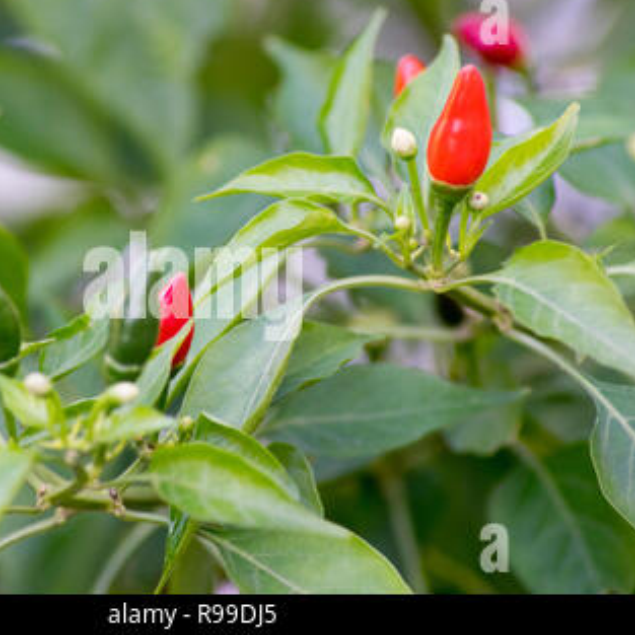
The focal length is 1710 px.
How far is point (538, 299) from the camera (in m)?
0.316
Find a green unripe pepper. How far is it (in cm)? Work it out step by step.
Location: (132, 331)
Endpoints: (120, 380), (145, 270)
Span in pixels = √((145 - 120)² + (380 - 270)²) = 113 px
True span ≈ 2.0 cm
Distance from the camera = focal length × true span / span in pixels = 1710 × 2.0 / 113 = 30.3 cm
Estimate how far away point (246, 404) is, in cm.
31.4
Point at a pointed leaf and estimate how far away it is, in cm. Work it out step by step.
Location: (303, 179)
Endpoints: (199, 197), (366, 177)
Span in pixels = √((366 - 199)² + (197 - 177)²) = 168 px
True span ≈ 3.3 cm
Distance from the camera = focal length × true span / span in pixels = 1710 × 3.3 / 168 = 33.6 cm
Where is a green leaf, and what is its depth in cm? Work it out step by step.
Location: (374, 410)
Endpoints: (264, 425), (522, 392)
Span in pixels = √((522 - 264)² + (425 - 392)²) = 260 px
True span ≈ 5.8 cm
Distance from the camera = focal length × true span / span in pixels = 1710 × 5.8 / 260 = 38.1 cm
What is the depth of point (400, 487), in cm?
45.1
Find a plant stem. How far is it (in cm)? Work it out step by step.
Location: (441, 232)
Endpoints: (435, 272), (445, 199)
Span in pixels = √((445 - 435)² + (272 - 199)²) = 74 px
True span ≈ 1.4 cm
Distance from the camera = focal length × true span / span in pixels = 1710 × 1.4 / 74 = 32.4 cm
